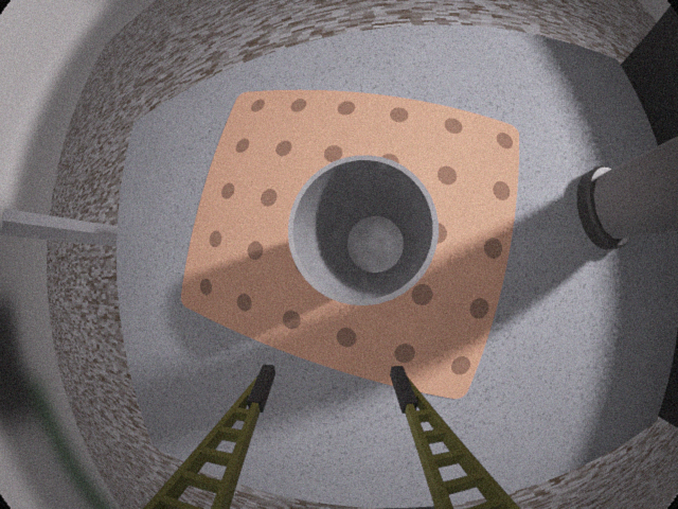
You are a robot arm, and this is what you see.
Operator: what depth is the cup at <362, 230> at
Report lengths in m. Leave out the unit.
Robot: 0.228
Operator: what depth is point <285, 293> at
Report lengths in m. Leave out the unit.
Robot: 0.245
Operator: what depth is point <241, 111> at
Report lengths in m. Leave out the unit.
Robot: 0.272
Operator: what depth is point <150, 415> at
Report lengths in m. Leave out the unit.
Robot: 0.293
Operator: what depth is point <364, 107> at
Report lengths in m. Leave out the unit.
Robot: 0.238
Operator: what depth is point <79, 285> at
Report lengths in m. Leave out the unit.
Robot: 1.592
